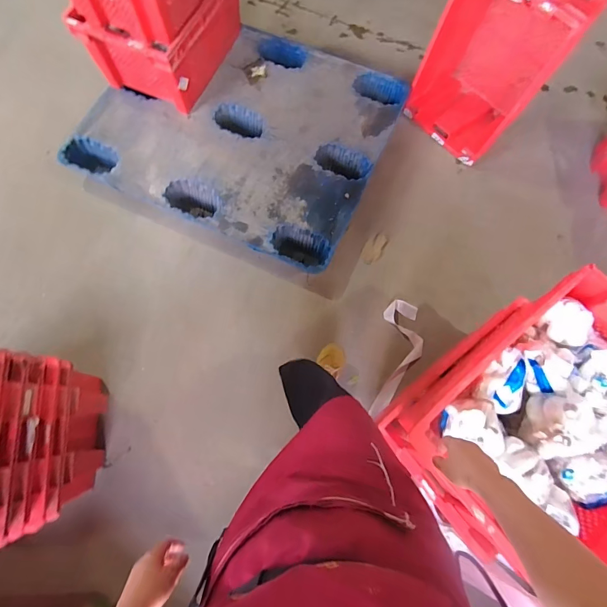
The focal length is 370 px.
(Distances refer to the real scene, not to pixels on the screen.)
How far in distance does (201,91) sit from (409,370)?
144.0cm

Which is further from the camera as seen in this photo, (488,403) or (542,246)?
(542,246)

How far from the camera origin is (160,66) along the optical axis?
1.284 m

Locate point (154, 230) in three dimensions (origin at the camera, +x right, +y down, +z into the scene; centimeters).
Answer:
(-63.9, -31.4, 157.1)

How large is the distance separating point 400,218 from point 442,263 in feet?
0.850

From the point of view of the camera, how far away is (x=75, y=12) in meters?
1.270

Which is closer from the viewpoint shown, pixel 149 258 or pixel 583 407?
pixel 583 407

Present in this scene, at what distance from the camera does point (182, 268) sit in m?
1.529

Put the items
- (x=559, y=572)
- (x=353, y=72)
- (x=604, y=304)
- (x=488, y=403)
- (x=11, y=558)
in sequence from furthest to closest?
1. (x=353, y=72)
2. (x=11, y=558)
3. (x=604, y=304)
4. (x=488, y=403)
5. (x=559, y=572)

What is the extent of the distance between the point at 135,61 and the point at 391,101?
3.586ft

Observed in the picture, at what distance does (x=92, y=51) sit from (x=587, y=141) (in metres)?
2.239

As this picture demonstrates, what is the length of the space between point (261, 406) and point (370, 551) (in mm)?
1025

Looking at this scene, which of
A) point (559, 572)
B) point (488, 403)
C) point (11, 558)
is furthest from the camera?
point (11, 558)

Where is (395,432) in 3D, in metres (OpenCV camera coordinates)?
(0.263, 0.369, 1.088)

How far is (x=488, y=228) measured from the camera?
1.720 m

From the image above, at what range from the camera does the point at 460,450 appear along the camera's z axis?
0.579 m

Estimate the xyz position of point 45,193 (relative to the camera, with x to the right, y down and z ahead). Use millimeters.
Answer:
(-1129, -482, 1591)

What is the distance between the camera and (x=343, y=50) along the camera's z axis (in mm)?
1776

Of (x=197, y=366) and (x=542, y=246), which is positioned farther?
(x=542, y=246)

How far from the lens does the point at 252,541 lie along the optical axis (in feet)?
1.537

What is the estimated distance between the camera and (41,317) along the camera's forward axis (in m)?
1.414

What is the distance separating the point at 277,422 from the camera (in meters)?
1.384

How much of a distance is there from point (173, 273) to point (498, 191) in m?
1.477
